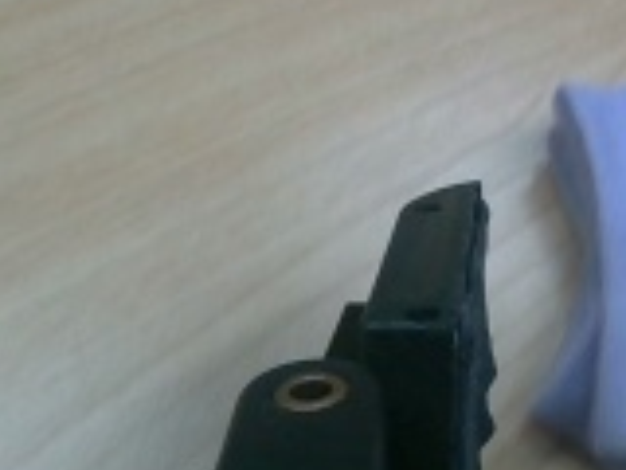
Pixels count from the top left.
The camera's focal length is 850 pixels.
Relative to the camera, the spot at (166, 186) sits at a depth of 16.4 cm.
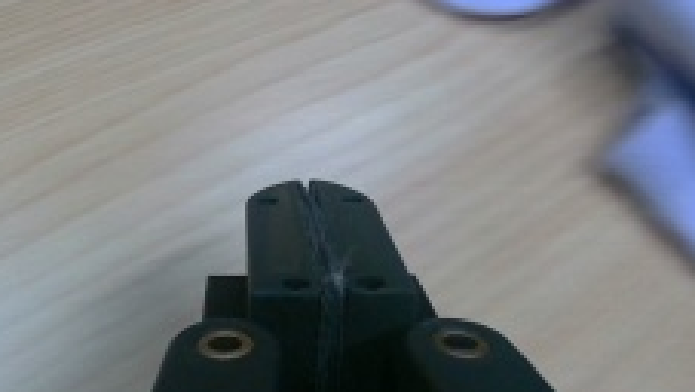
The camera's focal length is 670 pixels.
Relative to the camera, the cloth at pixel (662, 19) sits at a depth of 16.6 cm.
